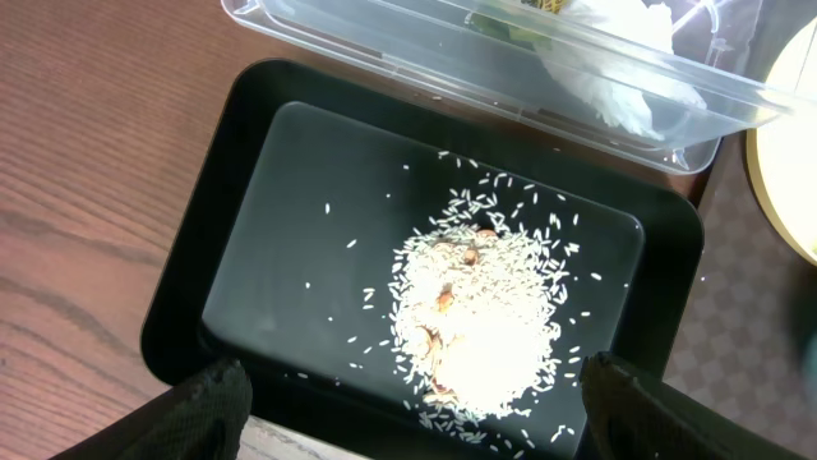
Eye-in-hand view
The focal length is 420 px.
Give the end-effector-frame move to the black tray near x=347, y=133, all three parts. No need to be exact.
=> left 4 cm, up 1 cm, forward 19 cm
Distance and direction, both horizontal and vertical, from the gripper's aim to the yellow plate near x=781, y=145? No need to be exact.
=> right 23 cm, up 1 cm
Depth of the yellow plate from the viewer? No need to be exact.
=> about 25 cm
